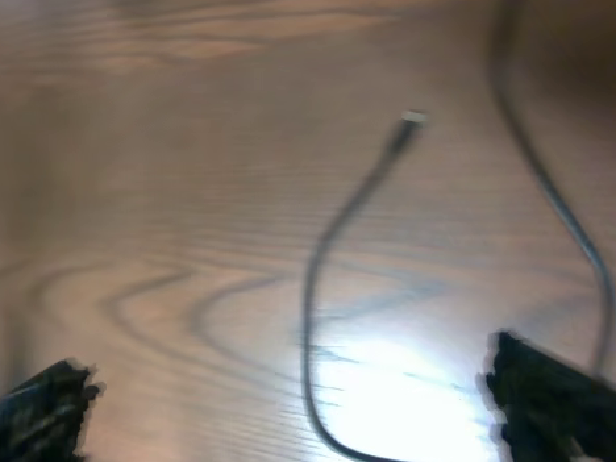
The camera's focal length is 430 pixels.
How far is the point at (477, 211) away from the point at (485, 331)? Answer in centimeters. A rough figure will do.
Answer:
Taking depth into account, the point at (477, 211) and the point at (485, 331) are 7 cm apart.
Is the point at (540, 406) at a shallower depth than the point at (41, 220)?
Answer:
Yep
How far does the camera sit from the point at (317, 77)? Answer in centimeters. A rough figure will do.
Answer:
From the lens, the point at (317, 77) is about 31 cm away.
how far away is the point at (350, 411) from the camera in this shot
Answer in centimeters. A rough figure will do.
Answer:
The camera is separated from the point at (350, 411) by 30 cm.
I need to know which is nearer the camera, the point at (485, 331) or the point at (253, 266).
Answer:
In the comparison between the point at (485, 331) and the point at (253, 266), the closer to the camera is the point at (485, 331).
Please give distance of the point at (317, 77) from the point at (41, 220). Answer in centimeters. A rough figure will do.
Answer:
In the real scene, the point at (317, 77) and the point at (41, 220) are separated by 33 cm, point to point.
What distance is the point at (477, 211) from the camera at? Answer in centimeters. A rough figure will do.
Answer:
From the lens, the point at (477, 211) is about 27 cm away.
